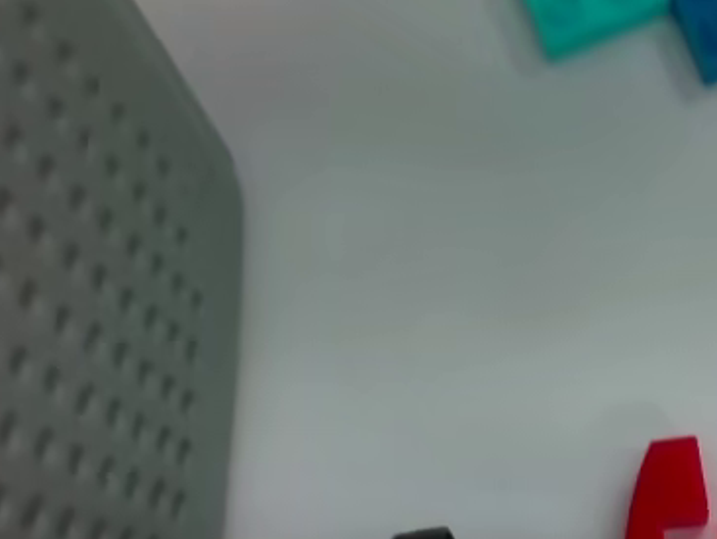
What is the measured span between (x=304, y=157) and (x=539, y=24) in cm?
6.5

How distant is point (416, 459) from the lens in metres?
0.262

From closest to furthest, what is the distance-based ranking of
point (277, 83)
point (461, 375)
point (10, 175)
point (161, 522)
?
point (10, 175), point (161, 522), point (461, 375), point (277, 83)

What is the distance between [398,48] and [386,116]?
0.063ft

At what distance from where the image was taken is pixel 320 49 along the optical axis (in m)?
0.308

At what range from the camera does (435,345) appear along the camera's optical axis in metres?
0.271

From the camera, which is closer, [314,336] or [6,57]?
[6,57]

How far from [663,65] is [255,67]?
102 mm

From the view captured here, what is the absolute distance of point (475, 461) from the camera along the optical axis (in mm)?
258

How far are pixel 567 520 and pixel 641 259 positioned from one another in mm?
62

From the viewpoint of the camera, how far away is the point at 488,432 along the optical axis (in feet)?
0.853

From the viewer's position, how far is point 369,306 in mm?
278

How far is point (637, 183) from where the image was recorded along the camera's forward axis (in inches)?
10.78

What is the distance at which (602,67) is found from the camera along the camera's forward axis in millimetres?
287

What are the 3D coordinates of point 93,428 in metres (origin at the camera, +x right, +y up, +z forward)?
(-0.043, -0.026, 0.197)

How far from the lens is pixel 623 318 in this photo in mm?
262

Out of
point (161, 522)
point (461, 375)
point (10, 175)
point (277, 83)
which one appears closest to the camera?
point (10, 175)

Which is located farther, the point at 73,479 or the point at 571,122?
the point at 571,122

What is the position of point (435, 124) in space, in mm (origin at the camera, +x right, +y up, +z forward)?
(19, 35, 293)

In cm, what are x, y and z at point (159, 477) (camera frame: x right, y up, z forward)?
(-3.6, -3.8, 22.0)

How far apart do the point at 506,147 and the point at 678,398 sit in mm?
74

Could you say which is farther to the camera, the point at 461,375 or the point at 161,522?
the point at 461,375

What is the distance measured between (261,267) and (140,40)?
0.077 metres
